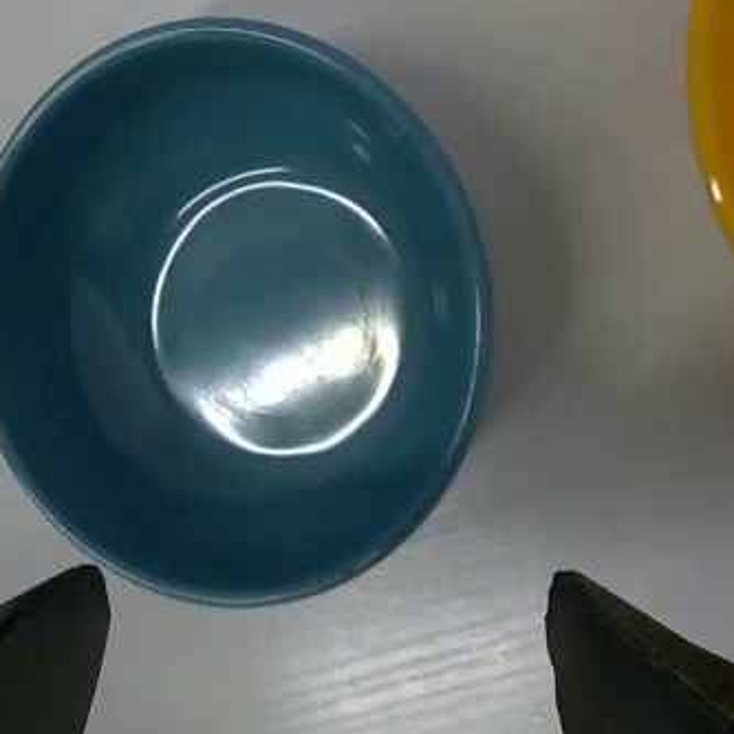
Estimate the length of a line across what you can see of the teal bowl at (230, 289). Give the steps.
Physical size ≈ 11.2 cm
Opposite edges: (229, 20), (229, 602)
Apparent size = 602 − 20 = 582 px
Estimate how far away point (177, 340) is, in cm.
21.2
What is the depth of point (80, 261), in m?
0.196
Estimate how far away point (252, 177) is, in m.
0.193
